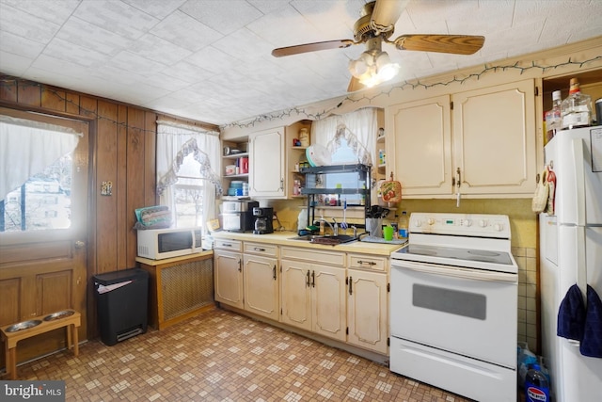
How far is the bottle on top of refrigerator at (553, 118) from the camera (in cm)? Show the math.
Opposite edges: (553, 91), (551, 138)
Real size ≈ 28.0 cm
Apparent size = √((553 − 551)² + (138 − 91)²) = 47 px
Focal length ≈ 280 px
Distance = focal length × real size ÷ apparent size = 280 × 28.0 ÷ 47 = 166.8 cm
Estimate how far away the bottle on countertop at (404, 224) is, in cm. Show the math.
Opposite edges: (403, 210), (403, 237)
Real size ≈ 25.8 cm
Apparent size = 237 − 210 = 27 px
Distance = focal length × real size ÷ apparent size = 280 × 25.8 ÷ 27 = 267.6 cm
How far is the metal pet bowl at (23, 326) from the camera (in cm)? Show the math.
Opposite edges: (5, 330), (42, 321)
Real size ≈ 29.5 cm
Apparent size = √((42 − 5)² + (330 − 321)²) = 38 px
Distance = focal length × real size ÷ apparent size = 280 × 29.5 ÷ 38 = 217.4 cm
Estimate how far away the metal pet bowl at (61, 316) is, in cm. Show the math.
Opposite edges: (43, 319), (74, 311)
Real size ≈ 27.6 cm
Apparent size = √((74 − 43)² + (319 − 311)²) = 32 px
Distance = focal length × real size ÷ apparent size = 280 × 27.6 ÷ 32 = 241.5 cm
